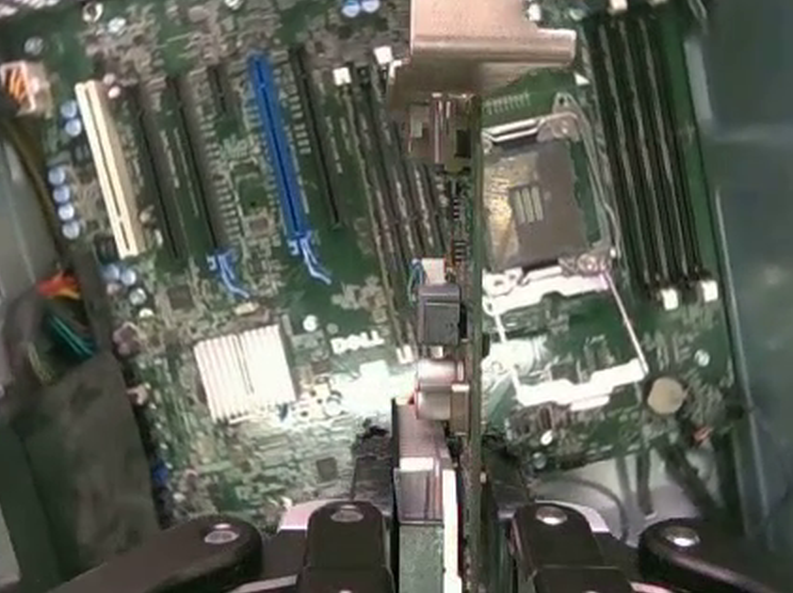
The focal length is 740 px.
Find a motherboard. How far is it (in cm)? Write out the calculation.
Location: (253, 209)
Endpoints: (95, 295), (693, 119)
Size in the image = √((693 − 95)² + (295 − 119)²) = 623 px
Actual size ≈ 31.2 cm
Distance from the camera = focal length × actual size / size in the image = 740 × 31.2 / 623 = 37.1 cm
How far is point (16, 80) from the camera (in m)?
0.336
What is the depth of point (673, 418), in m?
0.391
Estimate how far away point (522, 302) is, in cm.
36.9
